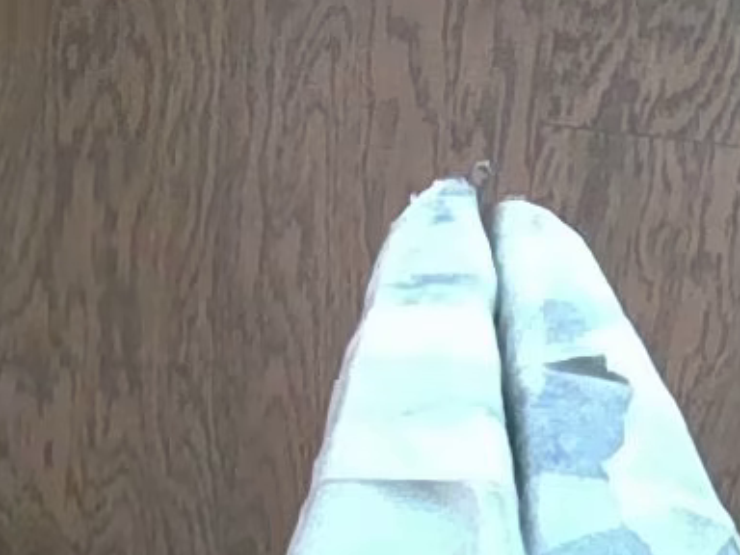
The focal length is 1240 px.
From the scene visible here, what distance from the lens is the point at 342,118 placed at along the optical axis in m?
0.68

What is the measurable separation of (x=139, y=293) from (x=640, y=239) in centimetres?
27.1

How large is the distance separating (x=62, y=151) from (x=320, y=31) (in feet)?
0.51

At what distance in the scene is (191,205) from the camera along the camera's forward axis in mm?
675

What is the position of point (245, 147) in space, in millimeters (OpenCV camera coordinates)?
(-68, -71, 679)

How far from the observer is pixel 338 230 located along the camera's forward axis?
0.67 m

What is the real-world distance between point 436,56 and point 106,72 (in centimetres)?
18.2

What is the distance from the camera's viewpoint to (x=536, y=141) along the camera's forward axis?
678 mm

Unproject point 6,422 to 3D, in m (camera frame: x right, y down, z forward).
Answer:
(-0.193, 0.077, 0.658)

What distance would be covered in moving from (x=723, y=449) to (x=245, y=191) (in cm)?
29.0

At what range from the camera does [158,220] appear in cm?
67.4

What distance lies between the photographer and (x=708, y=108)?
68.0 cm

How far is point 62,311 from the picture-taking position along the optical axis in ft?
2.19

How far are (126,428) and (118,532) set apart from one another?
0.179 feet

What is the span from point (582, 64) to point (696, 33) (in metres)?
0.07

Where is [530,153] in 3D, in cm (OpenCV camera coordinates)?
(8.7, -6.7, 67.7)

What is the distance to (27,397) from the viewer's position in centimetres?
66.0

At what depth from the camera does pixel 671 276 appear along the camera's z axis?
668 millimetres
